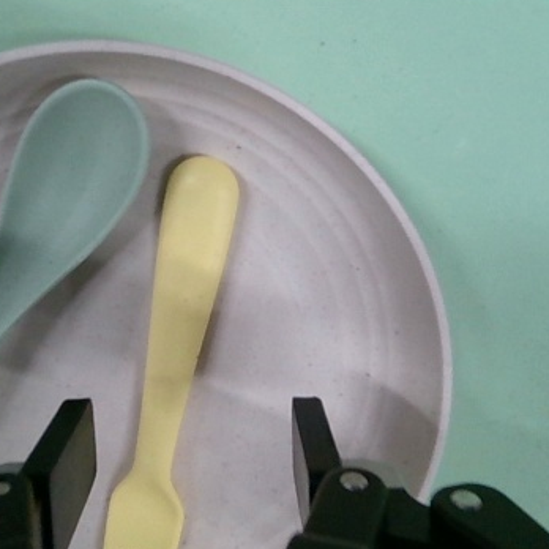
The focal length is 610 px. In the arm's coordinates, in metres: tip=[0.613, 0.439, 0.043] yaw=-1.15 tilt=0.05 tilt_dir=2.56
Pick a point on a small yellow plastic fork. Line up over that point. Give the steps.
Small yellow plastic fork: pixel (202, 191)
Going straight down, the gripper lands at: (203, 374)
Offset right in the image ≈ 0.001 m
Offset up in the image ≈ 0.061 m
Image right, in the arm's axes = (cos(yaw), sin(yaw)) = (cos(-1.15), sin(-1.15)) = (0.408, -0.913)
Image up, in the arm's axes = (-sin(yaw), cos(yaw)) = (0.913, 0.408)
Move = offset right × image right + offset up × image up = 0.001 × (0.408, -0.913) + 0.061 × (0.913, 0.408) = (0.056, 0.024) m
Target = tip + move = (0.613, 0.439) + (0.056, 0.024) = (0.669, 0.463) m
Distance to move = √(0.056² + 0.024²) = 0.061 m
Lined up before moving (within 0.02 m)? 0.061 ≥ 0.02, so no
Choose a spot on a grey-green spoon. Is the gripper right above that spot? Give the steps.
Grey-green spoon: pixel (79, 163)
Going straight down, the gripper lands at: (203, 374)
Offset right in the image ≈ -0.035 m
Offset up in the image ≈ 0.069 m
Image right, in the arm's axes = (cos(yaw), sin(yaw)) = (cos(-1.15), sin(-1.15)) = (0.408, -0.913)
Image up, in the arm's axes = (-sin(yaw), cos(yaw)) = (0.913, 0.408)
Move = offset right × image right + offset up × image up = -0.035 × (0.408, -0.913) + 0.069 × (0.913, 0.408) = (0.049, 0.060) m
Target = tip + move = (0.613, 0.439) + (0.049, 0.060) = (0.662, 0.499) m
Distance to move = √(0.049² + 0.060²) = 0.077 m
Lined up (within 0.02 m)? 0.077 ≥ 0.02, so no
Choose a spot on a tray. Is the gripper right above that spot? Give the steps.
Tray: pixel (538, 101)
Going straight down, the gripper lands at: (203, 374)
Offset right in the image ≈ 0.104 m
Offset up in the image ≈ 0.087 m
Image right, in the arm's axes = (cos(yaw), sin(yaw)) = (cos(-1.15), sin(-1.15)) = (0.408, -0.913)
Image up, in the arm's axes = (-sin(yaw), cos(yaw)) = (0.913, 0.408)
Move = offset right × image right + offset up × image up = 0.104 × (0.408, -0.913) + 0.087 × (0.913, 0.408) = (0.122, -0.059) m
Target = tip + move = (0.613, 0.439) + (0.122, -0.059) = (0.735, 0.380) m
Distance to move = √(0.122² + (-0.059)²) = 0.136 m
Lined up (within 0.02 m)? 0.136 ≥ 0.02, so no
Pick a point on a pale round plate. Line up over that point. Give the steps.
Pale round plate: pixel (328, 313)
Going straight down, the gripper lands at: (203, 374)
Offset right in the image ≈ 0.041 m
Offset up in the image ≈ 0.020 m
Image right, in the arm's axes = (cos(yaw), sin(yaw)) = (cos(-1.15), sin(-1.15)) = (0.408, -0.913)
Image up, in the arm's axes = (-sin(yaw), cos(yaw)) = (0.913, 0.408)
Move = offset right × image right + offset up × image up = 0.041 × (0.408, -0.913) + 0.020 × (0.913, 0.408) = (0.035, -0.029) m
Target = tip + move = (0.613, 0.439) + (0.035, -0.029) = (0.648, 0.410) m
Distance to move = √(0.035² + (-0.029)²) = 0.045 m
Lined up before moving (within 0.02 m)? 0.045 ≥ 0.02, so no
